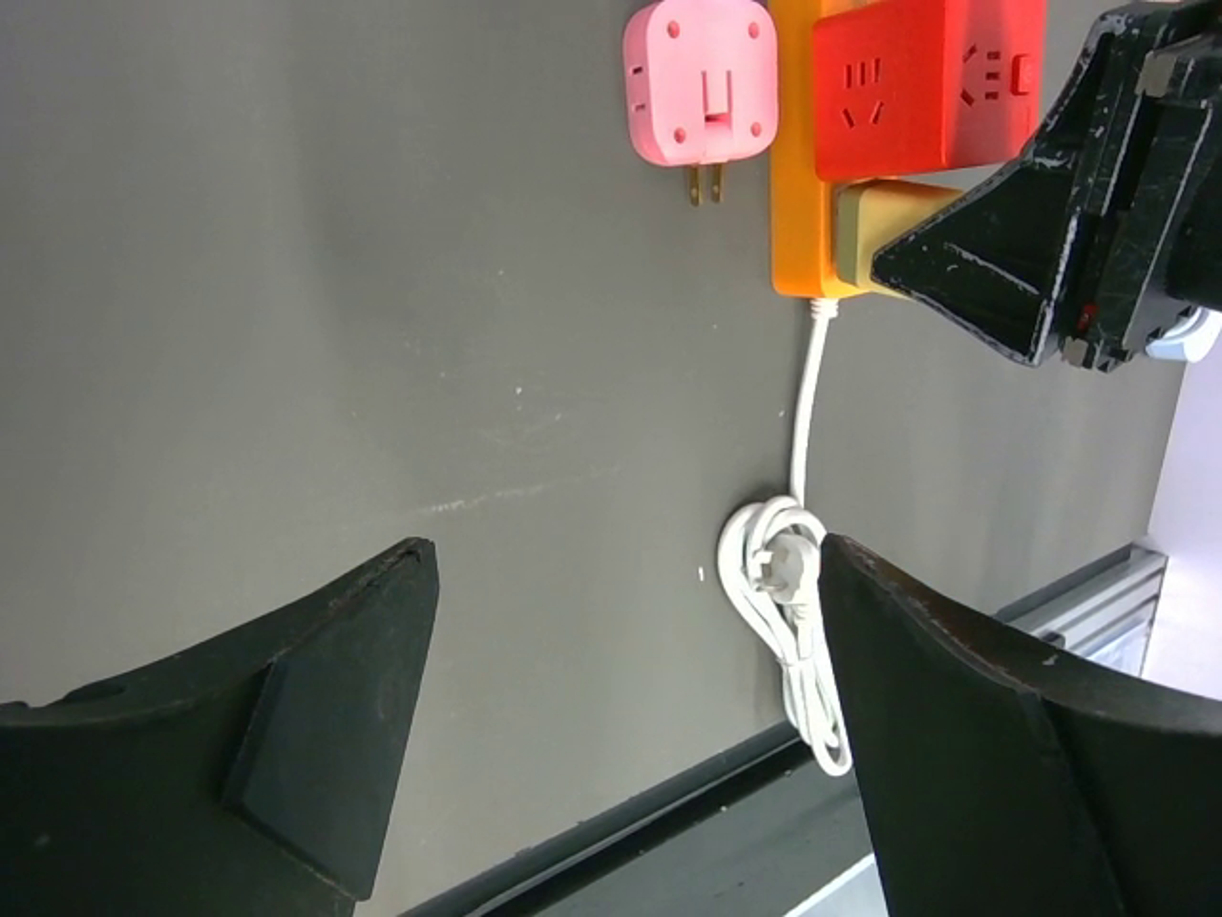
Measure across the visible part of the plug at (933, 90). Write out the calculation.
Real size ≈ 8.0 cm
Endpoints: (816, 90), (1039, 90)
Size in pixels = 1039 − 816 = 223 px
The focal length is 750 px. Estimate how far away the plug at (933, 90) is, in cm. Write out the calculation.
Distance = focal length × real size / size in pixels = 750 × 8.0 / 223 = 26.9 cm
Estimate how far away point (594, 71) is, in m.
0.274
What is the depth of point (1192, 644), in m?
0.747
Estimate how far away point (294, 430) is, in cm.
24.7
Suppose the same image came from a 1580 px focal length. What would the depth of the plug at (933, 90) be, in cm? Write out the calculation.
Distance = focal length × real size / size in pixels = 1580 × 8.0 / 223 = 56.7 cm
